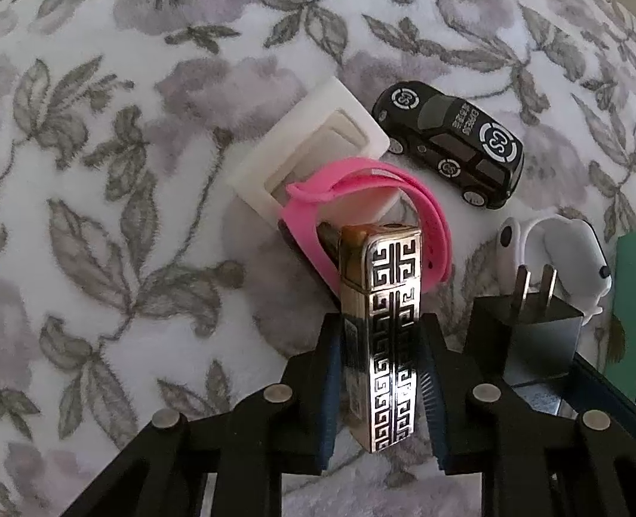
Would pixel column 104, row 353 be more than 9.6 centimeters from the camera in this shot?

Yes.

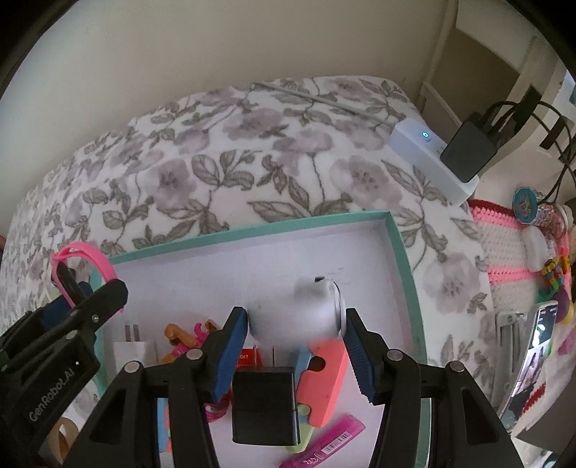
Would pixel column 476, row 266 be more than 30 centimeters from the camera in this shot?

No.

